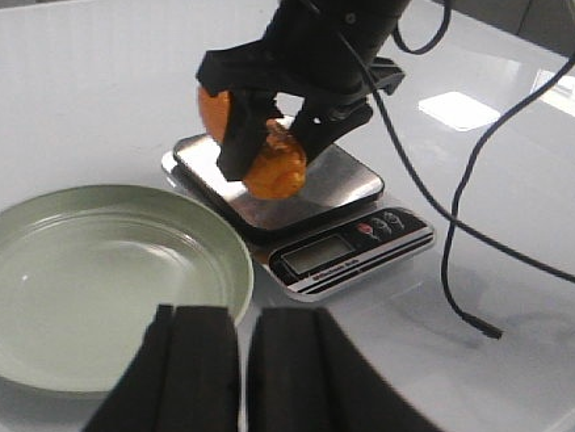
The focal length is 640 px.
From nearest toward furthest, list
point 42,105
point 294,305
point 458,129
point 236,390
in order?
point 236,390 < point 294,305 < point 42,105 < point 458,129

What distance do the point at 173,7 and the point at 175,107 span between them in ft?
0.988

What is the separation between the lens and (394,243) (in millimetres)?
491

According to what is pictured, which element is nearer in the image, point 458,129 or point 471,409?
point 471,409

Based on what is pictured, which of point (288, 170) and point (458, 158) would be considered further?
point (458, 158)

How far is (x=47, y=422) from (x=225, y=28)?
2.060ft

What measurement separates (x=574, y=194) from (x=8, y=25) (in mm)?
673

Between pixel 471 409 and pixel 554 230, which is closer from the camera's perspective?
pixel 471 409

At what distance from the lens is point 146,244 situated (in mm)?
475

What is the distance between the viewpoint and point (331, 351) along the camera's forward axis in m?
0.095

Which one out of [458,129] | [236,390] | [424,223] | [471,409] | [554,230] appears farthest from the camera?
[458,129]

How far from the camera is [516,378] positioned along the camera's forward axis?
432 mm

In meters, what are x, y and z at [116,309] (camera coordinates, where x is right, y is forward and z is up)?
(-0.113, 0.420, -0.061)

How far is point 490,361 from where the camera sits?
0.441 meters

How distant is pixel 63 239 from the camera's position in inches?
18.31

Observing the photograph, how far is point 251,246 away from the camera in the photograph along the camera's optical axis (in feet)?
1.522

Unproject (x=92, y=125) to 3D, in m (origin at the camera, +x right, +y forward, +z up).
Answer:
(-0.191, 0.619, 0.089)

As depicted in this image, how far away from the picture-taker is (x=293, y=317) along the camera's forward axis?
0.106 metres

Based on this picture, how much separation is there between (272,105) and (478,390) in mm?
221

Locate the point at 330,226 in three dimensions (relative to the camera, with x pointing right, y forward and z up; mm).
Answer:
(32, 493, -8)

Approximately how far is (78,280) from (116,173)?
145 mm

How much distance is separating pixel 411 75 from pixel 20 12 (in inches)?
20.14

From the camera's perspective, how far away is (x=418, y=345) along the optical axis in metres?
0.442
